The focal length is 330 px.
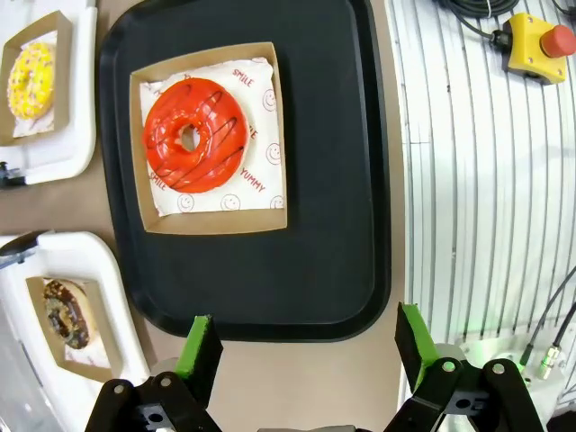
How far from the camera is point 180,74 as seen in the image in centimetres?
25.8

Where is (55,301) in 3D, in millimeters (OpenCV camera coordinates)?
(-292, 101, 327)

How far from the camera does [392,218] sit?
264 mm

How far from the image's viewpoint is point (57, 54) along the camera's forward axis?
0.846 ft

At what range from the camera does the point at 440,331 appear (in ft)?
1.397

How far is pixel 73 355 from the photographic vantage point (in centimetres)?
37.1

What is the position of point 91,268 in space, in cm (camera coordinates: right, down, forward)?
(-23.1, 5.6, 33.2)

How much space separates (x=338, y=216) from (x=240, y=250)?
95mm

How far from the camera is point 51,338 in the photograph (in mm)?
359

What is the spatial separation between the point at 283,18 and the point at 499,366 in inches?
11.25

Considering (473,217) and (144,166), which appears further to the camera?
(473,217)

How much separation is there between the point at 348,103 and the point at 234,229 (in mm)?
142

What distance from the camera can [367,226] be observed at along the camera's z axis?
0.275 meters

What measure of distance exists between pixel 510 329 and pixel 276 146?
44.5 cm

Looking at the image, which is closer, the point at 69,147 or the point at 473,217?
the point at 69,147

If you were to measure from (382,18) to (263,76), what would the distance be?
0.114m

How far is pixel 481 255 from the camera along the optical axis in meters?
0.394

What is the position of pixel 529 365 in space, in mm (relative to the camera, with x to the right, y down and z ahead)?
(362, 217, 358)

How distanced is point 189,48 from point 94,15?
0.126 meters

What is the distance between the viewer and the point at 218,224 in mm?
277

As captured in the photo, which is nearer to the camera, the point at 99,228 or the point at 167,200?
the point at 167,200
